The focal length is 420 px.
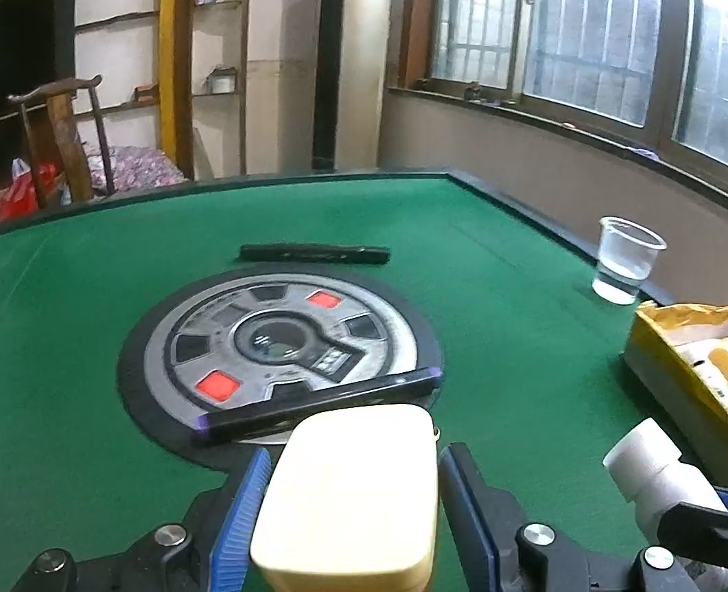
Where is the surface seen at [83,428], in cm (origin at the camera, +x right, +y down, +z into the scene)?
(-16.1, 7.1, 19.5)

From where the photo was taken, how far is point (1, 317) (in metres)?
0.276

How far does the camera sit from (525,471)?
7.96 inches

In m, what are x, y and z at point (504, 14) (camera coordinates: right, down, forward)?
(0.584, -1.199, 1.423)

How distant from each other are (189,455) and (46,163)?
5.608ft

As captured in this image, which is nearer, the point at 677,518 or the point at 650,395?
the point at 677,518

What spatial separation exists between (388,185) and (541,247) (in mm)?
267

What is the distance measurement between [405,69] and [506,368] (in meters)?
1.914

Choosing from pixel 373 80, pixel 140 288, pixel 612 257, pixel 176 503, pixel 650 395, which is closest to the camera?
pixel 176 503

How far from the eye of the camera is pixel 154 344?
26.6cm

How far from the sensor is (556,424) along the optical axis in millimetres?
235

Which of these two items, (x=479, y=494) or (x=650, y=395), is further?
(x=650, y=395)

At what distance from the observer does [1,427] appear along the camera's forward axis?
0.180 meters

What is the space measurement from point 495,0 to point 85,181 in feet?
5.730

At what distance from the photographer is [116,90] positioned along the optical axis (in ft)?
5.210

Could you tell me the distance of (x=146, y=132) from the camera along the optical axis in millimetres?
1759

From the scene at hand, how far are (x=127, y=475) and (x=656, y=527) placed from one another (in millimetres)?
235

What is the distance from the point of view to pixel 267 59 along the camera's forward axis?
1848mm

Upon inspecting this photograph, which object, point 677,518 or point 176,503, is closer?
point 677,518

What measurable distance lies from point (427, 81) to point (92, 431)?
6.581 feet

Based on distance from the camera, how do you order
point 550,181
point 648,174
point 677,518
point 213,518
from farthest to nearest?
point 550,181 → point 648,174 → point 677,518 → point 213,518

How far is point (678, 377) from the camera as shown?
23.1cm

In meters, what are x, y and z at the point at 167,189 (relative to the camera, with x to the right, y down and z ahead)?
(-0.286, -0.163, 0.565)
